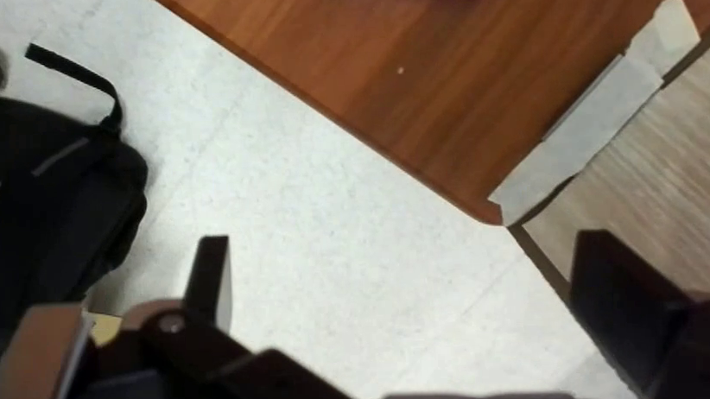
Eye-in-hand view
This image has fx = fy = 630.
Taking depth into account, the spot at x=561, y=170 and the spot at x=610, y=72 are 4.8 centimeters apart.
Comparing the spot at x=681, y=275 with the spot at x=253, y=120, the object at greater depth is the spot at x=253, y=120.
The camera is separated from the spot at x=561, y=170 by 30.4 centimeters.
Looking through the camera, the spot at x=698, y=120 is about 27.2 centimeters away.
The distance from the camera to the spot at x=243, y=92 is 105.0 centimeters.
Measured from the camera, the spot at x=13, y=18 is 96.0 centimeters away.
